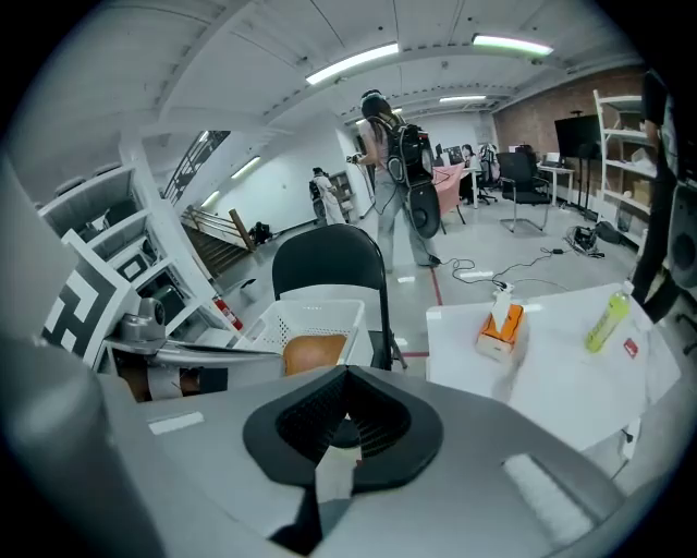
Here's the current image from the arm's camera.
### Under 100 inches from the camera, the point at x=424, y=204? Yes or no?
Yes

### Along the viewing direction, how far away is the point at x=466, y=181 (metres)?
Approximately 2.485 metres.

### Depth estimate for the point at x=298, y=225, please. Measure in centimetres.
451.5 centimetres or so.

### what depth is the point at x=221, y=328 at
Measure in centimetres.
That's 145.7 centimetres.

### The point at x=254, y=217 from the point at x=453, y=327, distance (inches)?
I'd say 232.4 inches.

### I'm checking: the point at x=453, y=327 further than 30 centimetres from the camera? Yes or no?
Yes

